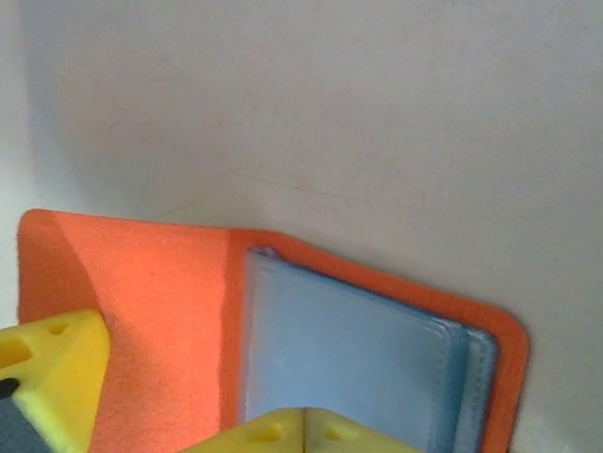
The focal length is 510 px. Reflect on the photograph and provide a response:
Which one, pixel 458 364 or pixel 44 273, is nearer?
pixel 458 364

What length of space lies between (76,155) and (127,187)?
1.91 inches

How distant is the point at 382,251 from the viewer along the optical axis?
11.6 centimetres

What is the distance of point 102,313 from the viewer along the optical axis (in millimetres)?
146

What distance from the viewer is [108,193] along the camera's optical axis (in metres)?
0.210

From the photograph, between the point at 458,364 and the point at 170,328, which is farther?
the point at 170,328

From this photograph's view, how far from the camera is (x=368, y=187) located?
0.117 m

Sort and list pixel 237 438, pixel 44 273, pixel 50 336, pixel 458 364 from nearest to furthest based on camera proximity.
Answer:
pixel 237 438 → pixel 458 364 → pixel 50 336 → pixel 44 273

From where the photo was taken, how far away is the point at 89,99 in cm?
21.2

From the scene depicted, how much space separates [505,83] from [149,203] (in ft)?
0.438

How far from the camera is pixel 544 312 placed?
0.302ft

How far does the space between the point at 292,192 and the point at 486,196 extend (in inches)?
2.09

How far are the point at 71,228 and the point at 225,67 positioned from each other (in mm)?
64

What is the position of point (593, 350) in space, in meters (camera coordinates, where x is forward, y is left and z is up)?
(0.087, -0.051, -0.022)

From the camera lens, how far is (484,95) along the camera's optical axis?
96 mm

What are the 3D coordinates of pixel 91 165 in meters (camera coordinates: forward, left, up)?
(0.218, 0.091, 0.026)

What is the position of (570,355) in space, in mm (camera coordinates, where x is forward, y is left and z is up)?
(89, -48, -23)

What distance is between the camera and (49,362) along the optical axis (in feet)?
0.381

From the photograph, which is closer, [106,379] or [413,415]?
[413,415]

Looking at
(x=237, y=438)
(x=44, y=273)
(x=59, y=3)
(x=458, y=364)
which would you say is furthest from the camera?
(x=59, y=3)

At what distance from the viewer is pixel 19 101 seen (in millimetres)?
271

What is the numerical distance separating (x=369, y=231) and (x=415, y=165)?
0.063 ft

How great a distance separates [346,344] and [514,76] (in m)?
0.067
